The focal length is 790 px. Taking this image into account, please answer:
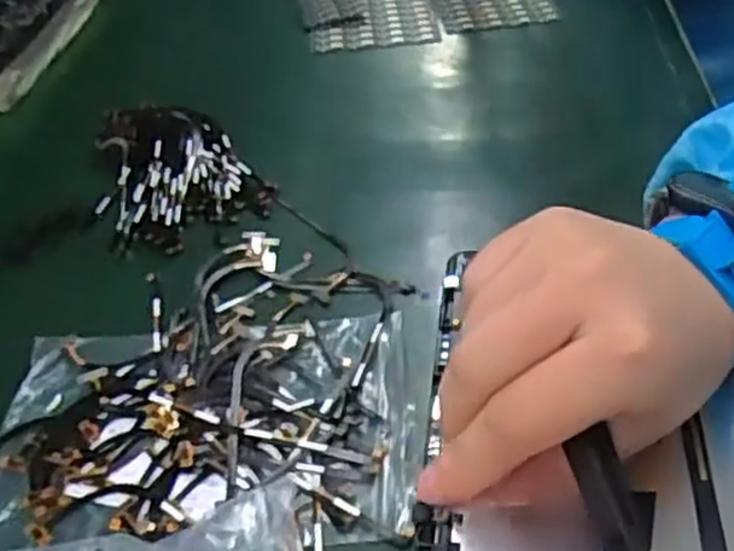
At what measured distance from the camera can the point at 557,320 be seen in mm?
205

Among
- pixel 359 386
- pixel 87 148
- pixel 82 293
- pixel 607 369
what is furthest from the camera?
pixel 87 148

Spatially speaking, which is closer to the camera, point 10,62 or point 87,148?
point 87,148

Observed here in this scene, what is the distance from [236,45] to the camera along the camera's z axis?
1.819 feet

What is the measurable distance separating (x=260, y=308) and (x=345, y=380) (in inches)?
2.36

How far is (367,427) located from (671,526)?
4.54 inches

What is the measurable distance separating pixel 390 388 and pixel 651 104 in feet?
0.816

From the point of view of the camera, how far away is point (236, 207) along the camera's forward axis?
407 millimetres

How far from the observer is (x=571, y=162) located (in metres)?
0.413

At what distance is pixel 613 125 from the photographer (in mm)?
430

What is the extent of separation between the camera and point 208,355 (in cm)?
33.8

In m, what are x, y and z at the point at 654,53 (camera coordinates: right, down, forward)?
(0.185, -0.143, 0.475)

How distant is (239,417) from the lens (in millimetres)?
312

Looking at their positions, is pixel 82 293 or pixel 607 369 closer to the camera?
pixel 607 369

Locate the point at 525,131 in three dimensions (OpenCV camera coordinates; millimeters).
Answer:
(89, -81, 431)

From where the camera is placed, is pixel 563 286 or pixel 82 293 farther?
pixel 82 293

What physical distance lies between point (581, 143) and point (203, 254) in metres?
0.204

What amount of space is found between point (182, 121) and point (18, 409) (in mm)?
178

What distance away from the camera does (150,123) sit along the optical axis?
440 millimetres

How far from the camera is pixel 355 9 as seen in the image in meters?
0.550

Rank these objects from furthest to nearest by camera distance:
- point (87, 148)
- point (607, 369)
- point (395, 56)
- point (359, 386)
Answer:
point (395, 56), point (87, 148), point (359, 386), point (607, 369)

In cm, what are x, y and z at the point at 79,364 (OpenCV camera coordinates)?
(-10.9, 3.3, 34.3)

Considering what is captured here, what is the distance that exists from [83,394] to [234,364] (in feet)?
0.183
